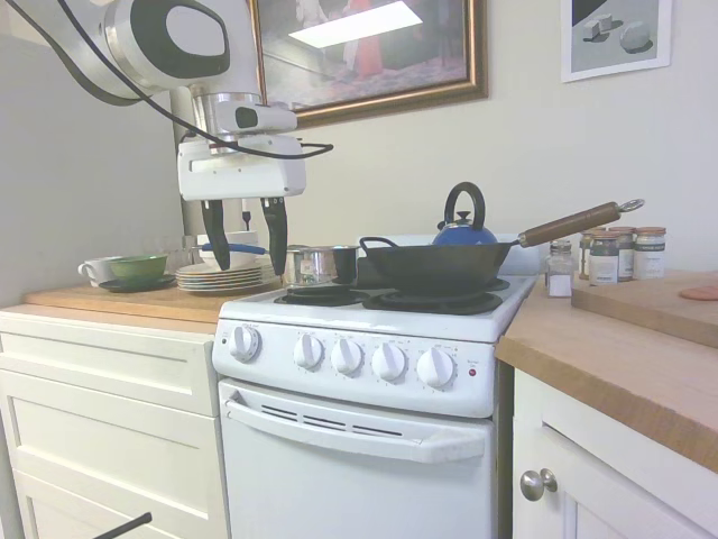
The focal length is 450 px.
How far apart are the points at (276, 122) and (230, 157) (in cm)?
8.7
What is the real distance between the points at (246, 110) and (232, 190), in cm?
10.5
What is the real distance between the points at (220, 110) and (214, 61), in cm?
5.9
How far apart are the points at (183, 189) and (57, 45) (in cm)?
20.6
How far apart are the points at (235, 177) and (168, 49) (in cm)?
16.4
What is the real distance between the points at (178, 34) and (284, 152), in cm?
15.4
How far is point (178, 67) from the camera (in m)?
0.454
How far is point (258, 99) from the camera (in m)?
0.553
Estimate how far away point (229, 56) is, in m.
0.496
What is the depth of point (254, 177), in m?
0.549
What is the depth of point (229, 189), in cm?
57.4
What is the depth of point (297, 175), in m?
0.536
